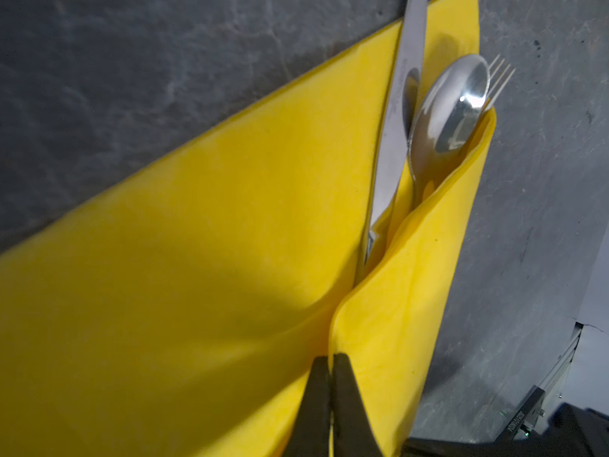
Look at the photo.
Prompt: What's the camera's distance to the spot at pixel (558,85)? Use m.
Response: 0.166 m.

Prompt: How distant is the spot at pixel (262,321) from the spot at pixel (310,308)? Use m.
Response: 0.018 m.

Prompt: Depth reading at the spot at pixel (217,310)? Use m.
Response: 0.077 m.

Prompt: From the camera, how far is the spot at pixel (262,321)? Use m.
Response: 0.085 m.

